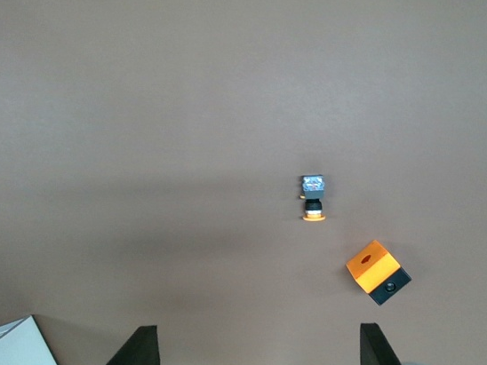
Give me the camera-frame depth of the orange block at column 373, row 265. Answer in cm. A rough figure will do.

It's about 56 cm away.

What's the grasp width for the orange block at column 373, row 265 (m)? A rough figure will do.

0.07 m wide.

